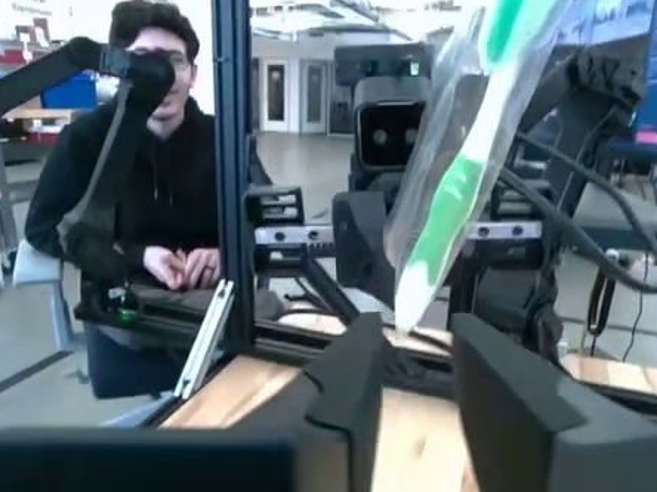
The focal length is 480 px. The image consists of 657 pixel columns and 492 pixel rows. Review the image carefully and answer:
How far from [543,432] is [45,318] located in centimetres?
288.4

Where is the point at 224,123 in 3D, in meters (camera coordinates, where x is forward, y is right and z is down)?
(0.580, -0.121, -0.145)

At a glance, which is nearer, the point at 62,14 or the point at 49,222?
the point at 49,222

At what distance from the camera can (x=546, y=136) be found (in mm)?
465

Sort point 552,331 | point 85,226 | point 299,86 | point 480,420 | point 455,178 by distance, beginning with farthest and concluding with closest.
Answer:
1. point 299,86
2. point 85,226
3. point 552,331
4. point 455,178
5. point 480,420

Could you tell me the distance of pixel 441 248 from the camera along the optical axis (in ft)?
0.504

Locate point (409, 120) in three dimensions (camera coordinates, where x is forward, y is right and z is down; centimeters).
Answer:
(27.6, 4.7, -7.3)

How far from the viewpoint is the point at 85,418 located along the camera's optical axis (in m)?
1.777

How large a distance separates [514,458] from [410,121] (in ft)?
0.770

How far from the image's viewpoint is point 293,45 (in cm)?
443.9

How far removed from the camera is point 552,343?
20.73 inches

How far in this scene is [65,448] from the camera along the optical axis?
37 mm

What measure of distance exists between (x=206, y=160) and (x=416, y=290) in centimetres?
95.9

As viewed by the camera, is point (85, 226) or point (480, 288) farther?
point (85, 226)

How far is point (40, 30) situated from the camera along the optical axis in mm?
4572

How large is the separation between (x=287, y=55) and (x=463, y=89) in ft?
15.378

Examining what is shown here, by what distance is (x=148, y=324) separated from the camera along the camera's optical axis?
72.6 cm
